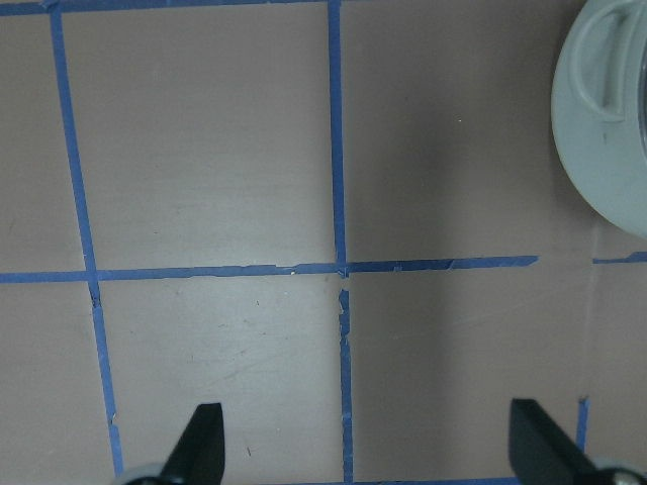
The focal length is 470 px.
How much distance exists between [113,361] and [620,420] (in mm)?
512

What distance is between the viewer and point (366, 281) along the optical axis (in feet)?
1.46

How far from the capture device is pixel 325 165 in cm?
42.1

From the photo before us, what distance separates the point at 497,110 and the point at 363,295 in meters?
0.21

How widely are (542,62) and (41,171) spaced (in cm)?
45.4

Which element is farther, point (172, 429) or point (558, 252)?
point (172, 429)

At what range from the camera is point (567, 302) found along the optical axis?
0.45 metres

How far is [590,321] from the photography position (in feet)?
1.47

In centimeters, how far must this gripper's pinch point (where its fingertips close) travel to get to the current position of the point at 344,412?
33.3

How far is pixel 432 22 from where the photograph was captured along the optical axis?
0.40m

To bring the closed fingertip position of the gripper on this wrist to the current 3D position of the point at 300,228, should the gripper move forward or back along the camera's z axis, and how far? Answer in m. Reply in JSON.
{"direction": "forward", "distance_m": 0.273}

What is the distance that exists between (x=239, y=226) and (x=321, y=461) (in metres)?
0.26

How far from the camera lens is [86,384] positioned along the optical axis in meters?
0.47

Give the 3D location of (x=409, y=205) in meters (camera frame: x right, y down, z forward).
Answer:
(0.075, -0.033, 0.428)

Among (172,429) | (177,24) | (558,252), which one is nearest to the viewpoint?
(177,24)

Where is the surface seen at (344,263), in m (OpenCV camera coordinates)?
(0.015, 0.020, 0.440)

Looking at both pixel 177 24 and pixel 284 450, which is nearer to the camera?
pixel 177 24

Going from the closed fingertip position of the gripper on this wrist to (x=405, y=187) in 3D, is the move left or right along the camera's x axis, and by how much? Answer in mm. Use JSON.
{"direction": "right", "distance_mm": 59}

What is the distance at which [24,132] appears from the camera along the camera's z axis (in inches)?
16.45

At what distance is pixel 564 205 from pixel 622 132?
88mm

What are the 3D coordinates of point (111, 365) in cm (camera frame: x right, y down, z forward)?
(-21.5, 12.3, 46.5)

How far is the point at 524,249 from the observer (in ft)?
1.43

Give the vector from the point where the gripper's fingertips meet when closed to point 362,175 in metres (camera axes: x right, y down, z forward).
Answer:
(0.019, -0.118, 0.262)

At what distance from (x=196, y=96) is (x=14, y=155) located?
17.6 centimetres

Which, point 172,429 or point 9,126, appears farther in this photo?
point 172,429

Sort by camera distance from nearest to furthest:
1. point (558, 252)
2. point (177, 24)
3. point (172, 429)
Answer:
point (177, 24)
point (558, 252)
point (172, 429)

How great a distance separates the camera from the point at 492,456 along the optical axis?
48.1 centimetres
